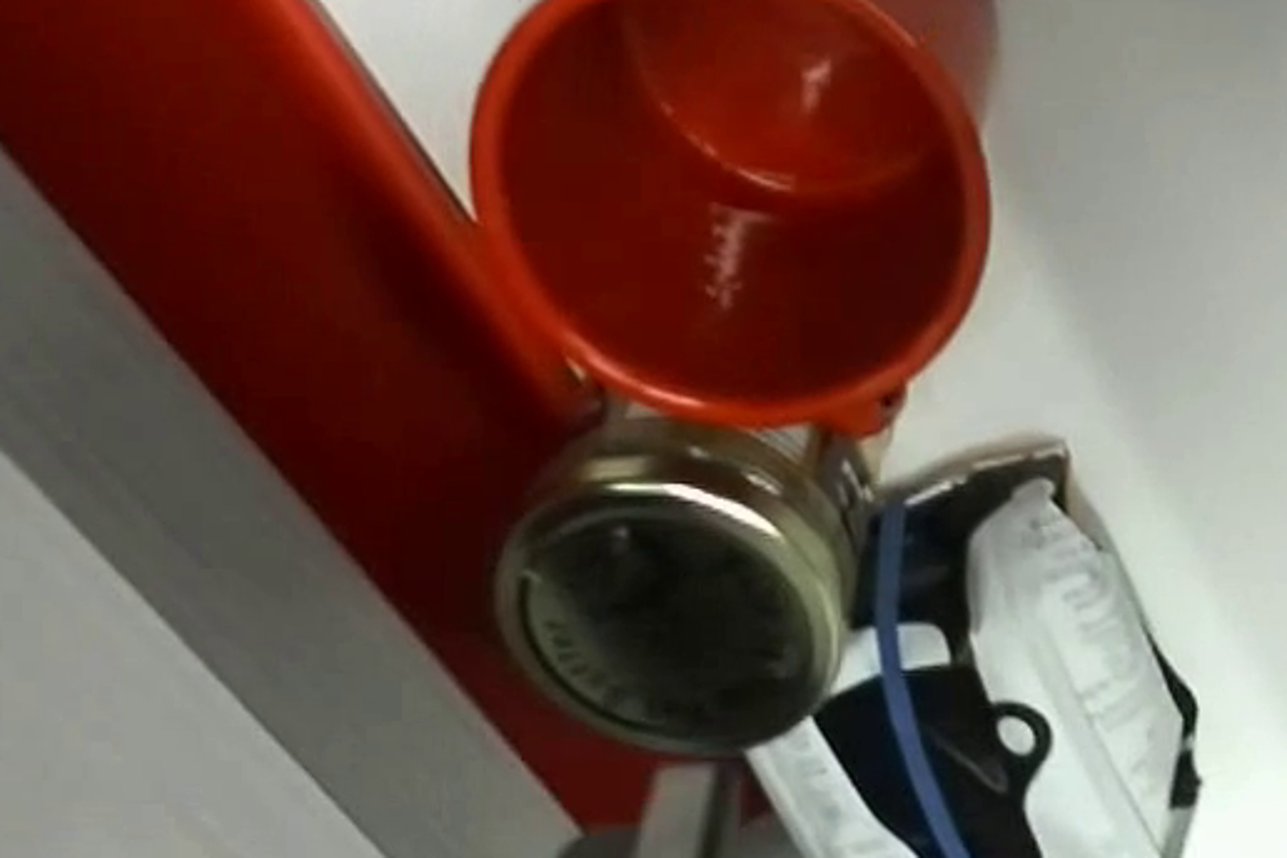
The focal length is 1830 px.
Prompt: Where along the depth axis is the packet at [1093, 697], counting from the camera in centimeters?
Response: 41.6 cm

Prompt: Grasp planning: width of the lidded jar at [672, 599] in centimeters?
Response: 7.2 cm

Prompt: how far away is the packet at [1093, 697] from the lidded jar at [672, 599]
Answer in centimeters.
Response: 10.4 cm

